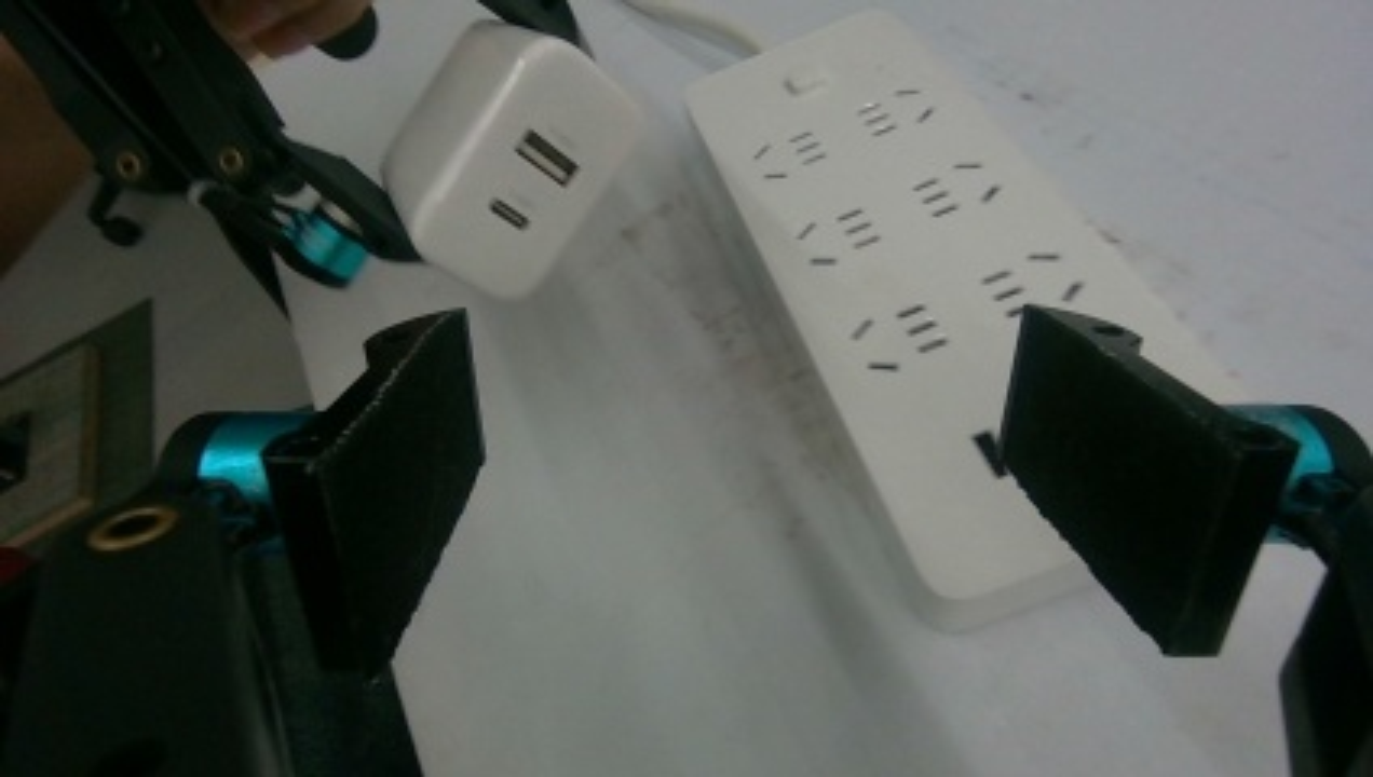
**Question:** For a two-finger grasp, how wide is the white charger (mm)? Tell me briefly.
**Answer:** I'd put it at 47 mm.

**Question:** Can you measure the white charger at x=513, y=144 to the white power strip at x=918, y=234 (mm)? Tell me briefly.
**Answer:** My estimate is 121 mm.

